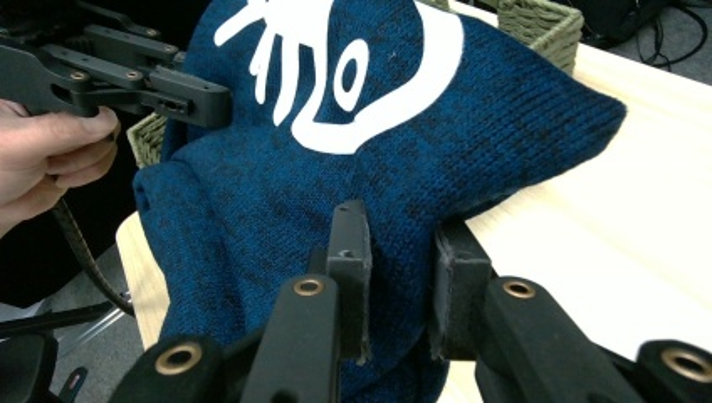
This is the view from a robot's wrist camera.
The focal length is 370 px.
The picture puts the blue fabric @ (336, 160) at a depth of 5.0 inches.
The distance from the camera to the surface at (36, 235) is 42.3 inches.
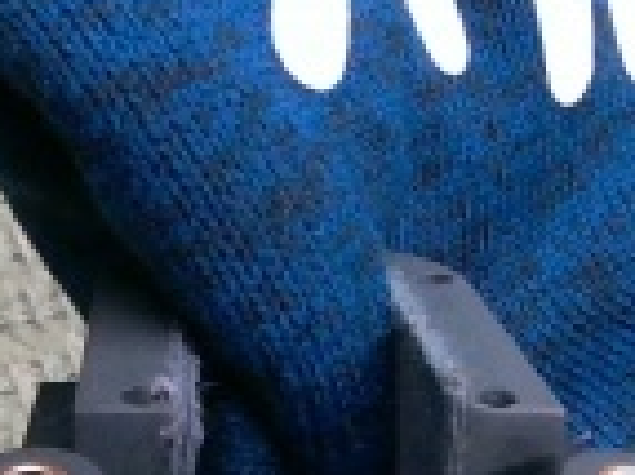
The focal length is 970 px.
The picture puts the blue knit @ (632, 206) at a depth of 5.3 inches.
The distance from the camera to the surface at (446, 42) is 4.4 inches.
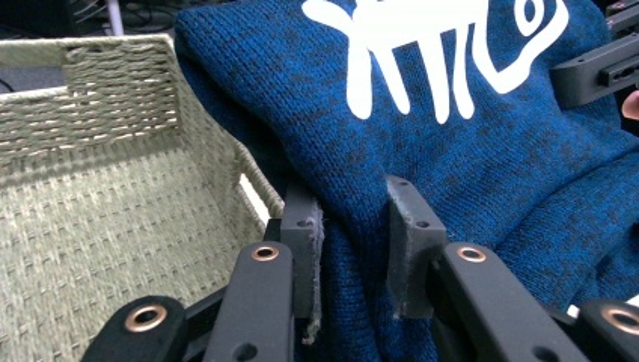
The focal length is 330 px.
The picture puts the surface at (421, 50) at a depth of 4.5 inches.
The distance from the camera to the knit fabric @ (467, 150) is 5.2 inches.
